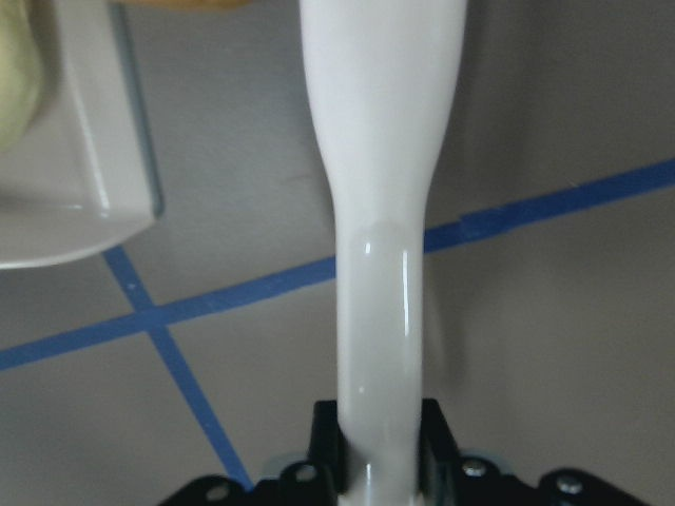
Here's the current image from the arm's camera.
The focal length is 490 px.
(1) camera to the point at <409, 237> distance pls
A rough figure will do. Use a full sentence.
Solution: The point at <409, 237> has a depth from the camera of 5 in.
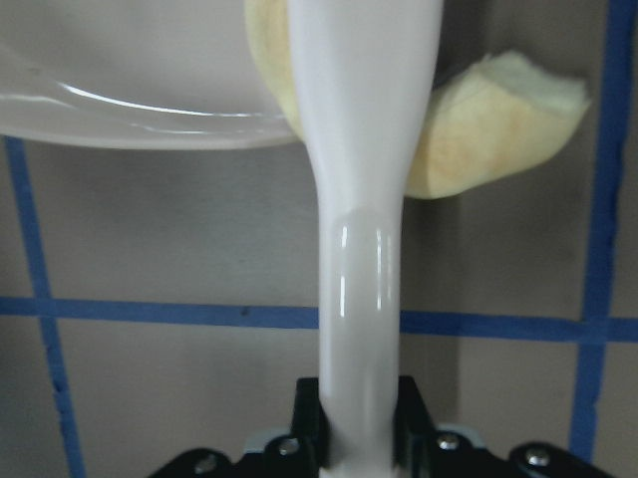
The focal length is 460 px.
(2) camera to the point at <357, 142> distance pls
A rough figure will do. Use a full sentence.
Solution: The point at <357, 142> has a depth from the camera of 5 in.
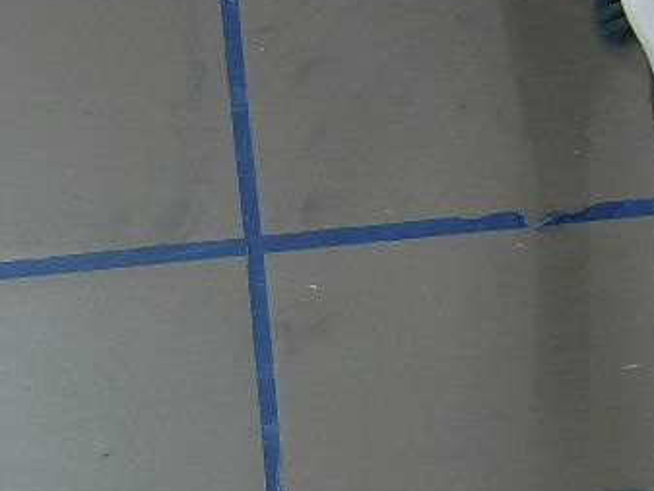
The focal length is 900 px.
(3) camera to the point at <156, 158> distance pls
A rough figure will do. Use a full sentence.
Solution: The point at <156, 158> has a depth from the camera of 20 in.
